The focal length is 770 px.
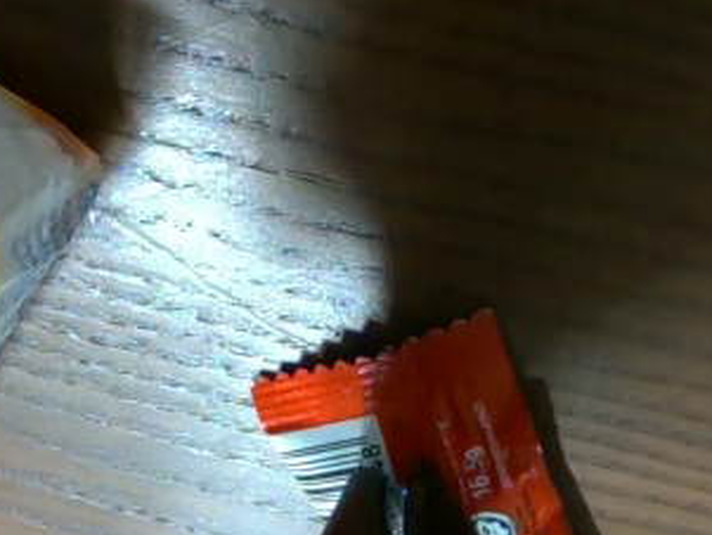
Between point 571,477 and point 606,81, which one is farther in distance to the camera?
point 571,477

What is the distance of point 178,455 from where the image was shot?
11.0cm

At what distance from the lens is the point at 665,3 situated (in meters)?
0.07

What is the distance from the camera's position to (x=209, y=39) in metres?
0.08

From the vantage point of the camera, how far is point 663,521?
10.8 cm

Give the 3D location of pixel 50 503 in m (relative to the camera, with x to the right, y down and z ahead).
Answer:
(-0.046, 0.036, 0.118)

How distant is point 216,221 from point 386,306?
23 mm

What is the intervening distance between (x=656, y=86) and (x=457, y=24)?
21 millimetres

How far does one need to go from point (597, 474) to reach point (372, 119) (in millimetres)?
59

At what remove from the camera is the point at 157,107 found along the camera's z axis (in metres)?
0.08

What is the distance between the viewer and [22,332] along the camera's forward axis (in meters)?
0.10

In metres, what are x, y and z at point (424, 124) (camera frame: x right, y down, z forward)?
(0.007, -0.015, 0.081)

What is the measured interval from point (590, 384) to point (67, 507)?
7.9cm

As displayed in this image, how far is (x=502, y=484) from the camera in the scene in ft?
0.32

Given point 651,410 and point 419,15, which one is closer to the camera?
point 419,15

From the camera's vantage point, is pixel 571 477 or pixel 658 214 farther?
pixel 571 477

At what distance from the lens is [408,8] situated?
75 mm

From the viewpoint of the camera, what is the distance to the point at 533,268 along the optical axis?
0.291 ft

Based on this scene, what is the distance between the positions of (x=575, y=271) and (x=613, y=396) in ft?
0.07

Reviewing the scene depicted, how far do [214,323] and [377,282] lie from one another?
22mm

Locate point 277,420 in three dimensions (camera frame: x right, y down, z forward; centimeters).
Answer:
(-1.0, 2.0, 10.2)
